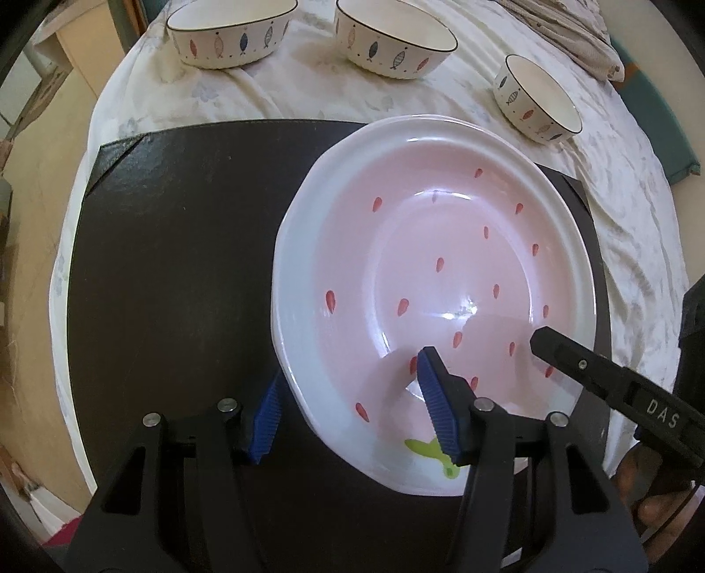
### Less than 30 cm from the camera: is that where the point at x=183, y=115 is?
yes

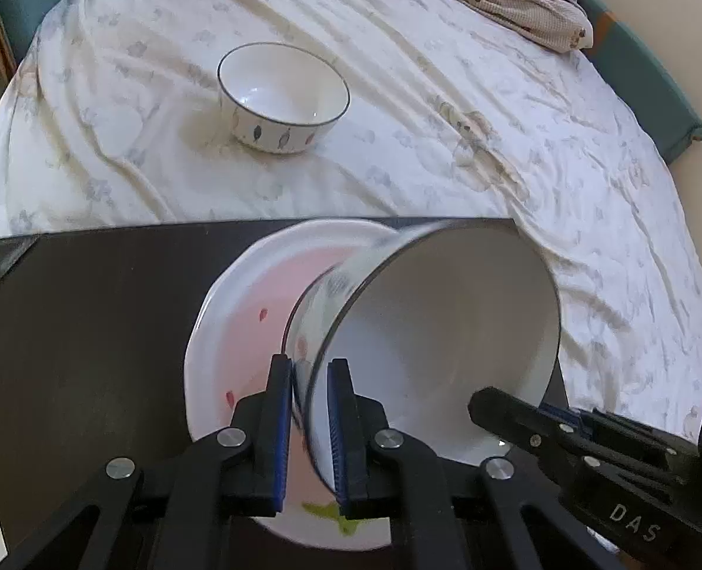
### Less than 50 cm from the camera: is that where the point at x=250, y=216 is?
yes

